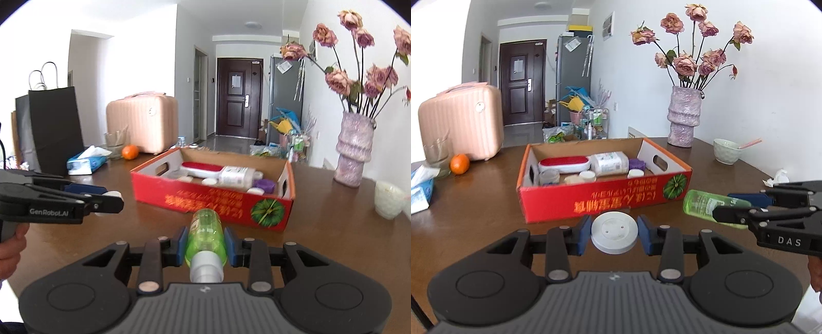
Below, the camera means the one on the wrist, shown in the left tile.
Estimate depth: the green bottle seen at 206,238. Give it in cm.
Depth: 11.9 centimeters.
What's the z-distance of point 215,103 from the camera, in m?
I'd estimate 4.605 meters.
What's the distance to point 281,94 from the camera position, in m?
Approximately 2.624 meters.
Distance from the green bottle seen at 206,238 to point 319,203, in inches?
I'd say 15.9 inches.
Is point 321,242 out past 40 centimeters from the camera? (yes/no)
no
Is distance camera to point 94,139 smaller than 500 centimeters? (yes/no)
yes
